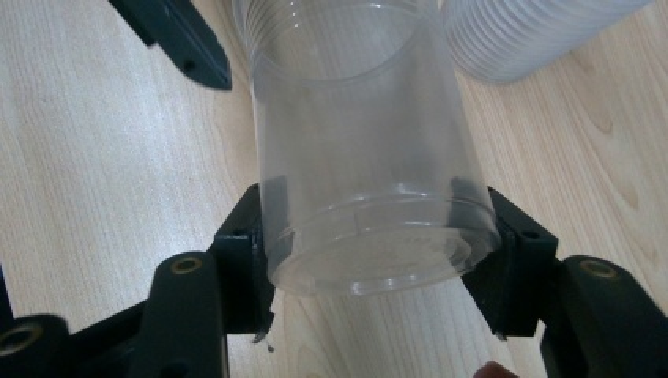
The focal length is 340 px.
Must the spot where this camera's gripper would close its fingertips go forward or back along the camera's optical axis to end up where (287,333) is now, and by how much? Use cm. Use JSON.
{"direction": "forward", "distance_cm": 6.7}

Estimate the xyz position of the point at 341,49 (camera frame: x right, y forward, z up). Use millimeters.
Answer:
(2, 78, 32)

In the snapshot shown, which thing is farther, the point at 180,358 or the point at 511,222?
the point at 511,222

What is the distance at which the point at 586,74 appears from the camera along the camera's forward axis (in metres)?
0.22

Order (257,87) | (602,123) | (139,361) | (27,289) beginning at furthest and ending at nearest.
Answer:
(602,123) > (27,289) > (257,87) > (139,361)

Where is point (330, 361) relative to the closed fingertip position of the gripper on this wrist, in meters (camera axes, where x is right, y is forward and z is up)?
(-0.011, 0.069, -0.085)

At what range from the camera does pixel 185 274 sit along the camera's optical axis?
65 millimetres

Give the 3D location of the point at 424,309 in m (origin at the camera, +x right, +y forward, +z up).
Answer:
(0.051, 0.191, -0.068)

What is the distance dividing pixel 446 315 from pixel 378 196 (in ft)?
0.50

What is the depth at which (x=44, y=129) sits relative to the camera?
0.560ft

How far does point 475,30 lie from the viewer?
17.8 centimetres

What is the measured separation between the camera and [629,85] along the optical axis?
0.737 ft

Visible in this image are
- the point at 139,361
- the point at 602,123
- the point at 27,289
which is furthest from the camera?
the point at 602,123

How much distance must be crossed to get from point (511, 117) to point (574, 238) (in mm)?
84

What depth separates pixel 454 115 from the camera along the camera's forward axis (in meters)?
0.08

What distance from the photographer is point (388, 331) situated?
187 mm

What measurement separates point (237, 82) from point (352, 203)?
5.71 inches

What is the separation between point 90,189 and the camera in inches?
6.75

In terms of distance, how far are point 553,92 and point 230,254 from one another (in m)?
0.23

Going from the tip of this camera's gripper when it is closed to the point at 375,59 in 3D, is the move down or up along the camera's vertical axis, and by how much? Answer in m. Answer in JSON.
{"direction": "up", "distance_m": 0.036}

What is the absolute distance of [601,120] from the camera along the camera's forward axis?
0.22 meters

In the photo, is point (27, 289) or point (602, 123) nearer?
point (27, 289)

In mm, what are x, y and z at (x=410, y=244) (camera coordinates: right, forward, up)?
(17, 74, -12)

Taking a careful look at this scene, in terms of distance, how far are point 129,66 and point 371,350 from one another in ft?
0.65

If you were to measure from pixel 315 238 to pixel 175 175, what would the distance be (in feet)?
0.45

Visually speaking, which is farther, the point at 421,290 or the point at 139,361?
the point at 421,290

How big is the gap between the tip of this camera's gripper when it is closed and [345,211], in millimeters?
45
